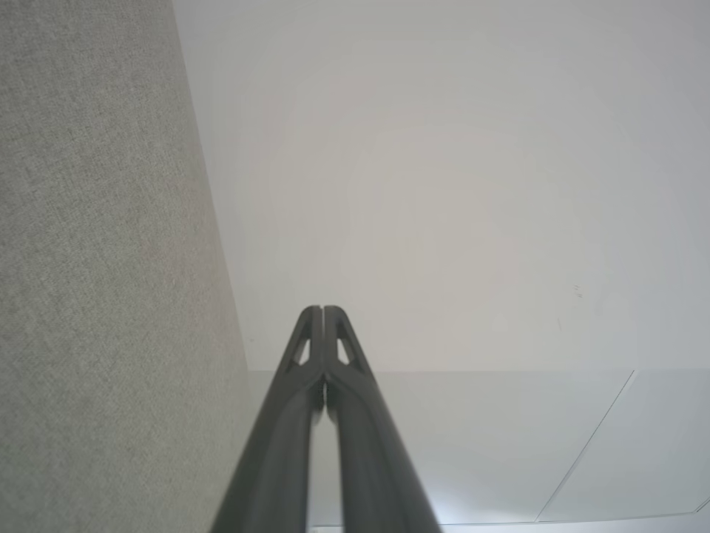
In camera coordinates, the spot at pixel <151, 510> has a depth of 9 in.
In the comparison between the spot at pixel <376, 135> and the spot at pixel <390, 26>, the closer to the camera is the spot at pixel <390, 26>.
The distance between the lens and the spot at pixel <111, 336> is 8 in.
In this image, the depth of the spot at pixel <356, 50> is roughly 18 in.
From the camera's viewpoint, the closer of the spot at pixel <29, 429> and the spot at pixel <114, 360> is the spot at pixel <29, 429>.
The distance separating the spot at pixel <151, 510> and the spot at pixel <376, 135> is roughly 19 in.
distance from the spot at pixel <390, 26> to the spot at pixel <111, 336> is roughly 18 in
